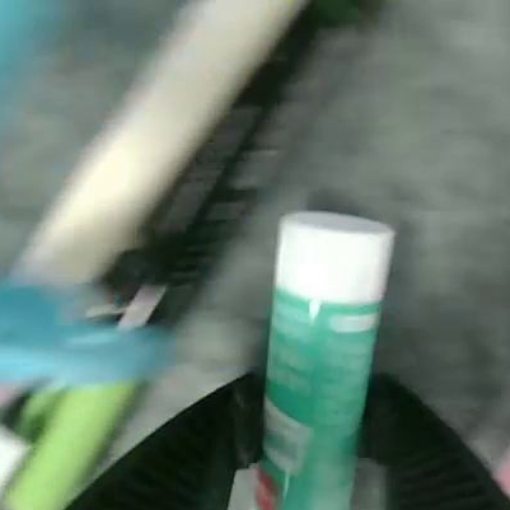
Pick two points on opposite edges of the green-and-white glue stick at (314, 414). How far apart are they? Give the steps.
Real size ≈ 1.9 cm
Endpoints: (263, 407), (361, 421)
Size in the image = √((361 - 263)² + (421 - 407)²) = 99 px
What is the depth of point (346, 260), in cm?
9.5
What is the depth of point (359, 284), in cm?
9.8
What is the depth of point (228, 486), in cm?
10.8
